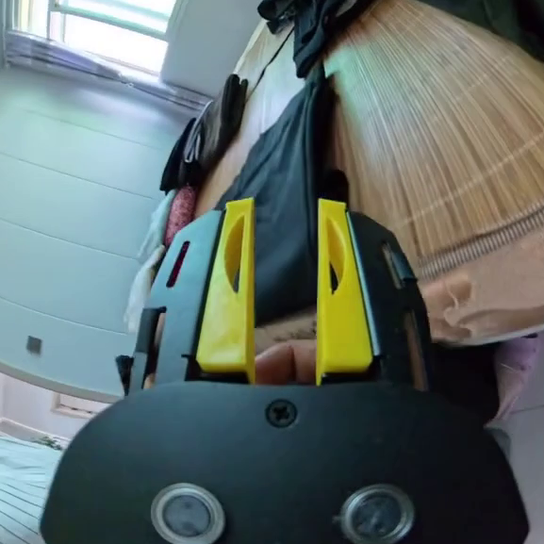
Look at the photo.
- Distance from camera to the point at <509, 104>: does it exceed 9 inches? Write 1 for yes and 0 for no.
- 0
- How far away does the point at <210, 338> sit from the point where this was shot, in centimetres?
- 7.2 centimetres
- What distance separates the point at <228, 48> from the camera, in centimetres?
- 171.0 centimetres
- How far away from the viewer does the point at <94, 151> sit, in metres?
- 1.858 metres
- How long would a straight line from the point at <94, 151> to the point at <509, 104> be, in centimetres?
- 262.3 centimetres
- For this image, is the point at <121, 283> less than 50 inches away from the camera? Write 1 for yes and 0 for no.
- 0
